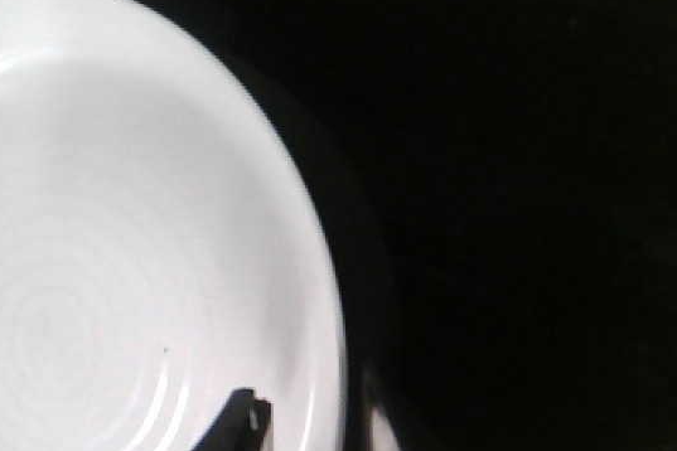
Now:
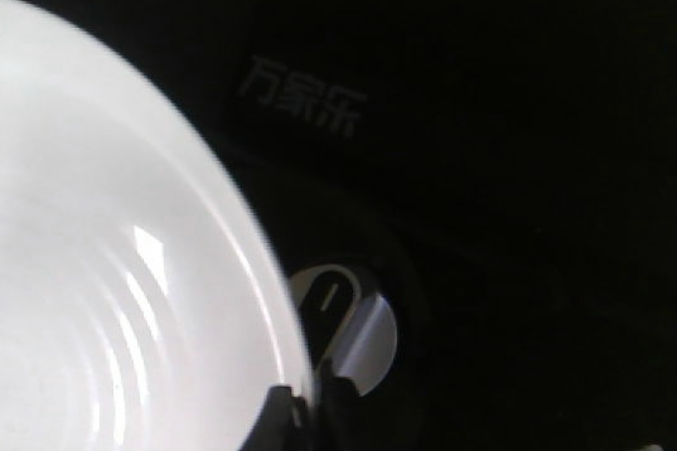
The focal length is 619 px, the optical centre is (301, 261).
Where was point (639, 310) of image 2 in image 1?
out of view
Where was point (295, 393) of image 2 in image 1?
on the gripper
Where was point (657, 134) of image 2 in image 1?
out of view
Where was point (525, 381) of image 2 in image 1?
out of view
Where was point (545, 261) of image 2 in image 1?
out of view
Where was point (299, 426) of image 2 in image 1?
on the gripper
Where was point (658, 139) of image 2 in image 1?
out of view
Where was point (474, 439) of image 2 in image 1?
out of view
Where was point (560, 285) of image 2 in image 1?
out of view
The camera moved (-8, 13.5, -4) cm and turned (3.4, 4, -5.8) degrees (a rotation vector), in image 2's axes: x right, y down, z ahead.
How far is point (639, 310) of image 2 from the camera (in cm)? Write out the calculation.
Same point in image 1: out of view, so can't triangulate
Estimated depth ≈ 17.7 cm
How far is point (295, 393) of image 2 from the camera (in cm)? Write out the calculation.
Same point in image 1: it moves with the camera, so can't triangulate
Estimated depth ≈ 10.9 cm
